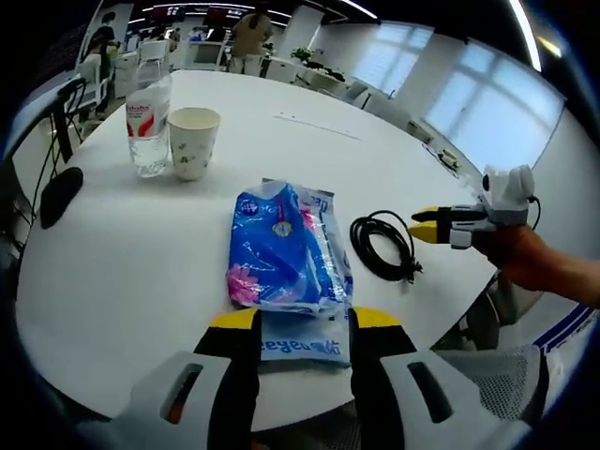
Prompt: Which is the far one, the surface at (402, 106) or the surface at (329, 57)?
Response: the surface at (329, 57)

Prompt: Please tell me whether the surface at (184, 99) or the surface at (427, 212) is farther from the camera.
Response: the surface at (184, 99)

Prompt: Distance of the surface at (411, 298) from the lens? [meters]
Response: 0.233m

Prompt: Is it the case that the surface at (143, 265) is closer to the camera than the surface at (259, 143)? Answer yes or no.
Response: yes

Prompt: Straight-line distance, the surface at (143, 265) to the surface at (427, 212)? [meters]
Response: 0.364m

